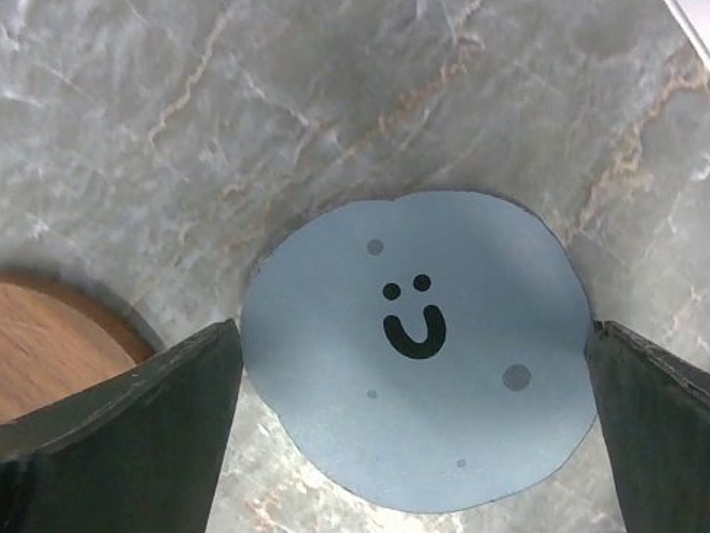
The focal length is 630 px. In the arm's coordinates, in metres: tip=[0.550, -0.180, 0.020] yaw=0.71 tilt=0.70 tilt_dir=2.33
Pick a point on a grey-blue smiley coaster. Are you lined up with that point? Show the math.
Grey-blue smiley coaster: at (415, 304)
Spot straight below the gripper: (413, 331)
Offset right in the image ≈ 0.001 m
Offset up in the image ≈ 0.007 m
Image right, in the arm's axes = (cos(yaw), sin(yaw)) = (cos(0.71), sin(0.71)) = (0.758, 0.652)
Image up, in the arm's axes = (-sin(yaw), cos(yaw)) = (-0.652, 0.758)
Move = offset right × image right + offset up × image up = 0.001 × (0.758, 0.652) + 0.007 × (-0.652, 0.758) = (-0.004, 0.006) m
Goal = tip + move = (0.550, -0.180) + (-0.004, 0.006) = (0.546, -0.174) m
Distance to move = √((-0.004)² + 0.006²) = 0.007 m
Lined up (within 0.02 m)? 0.007 < 0.02, so yes
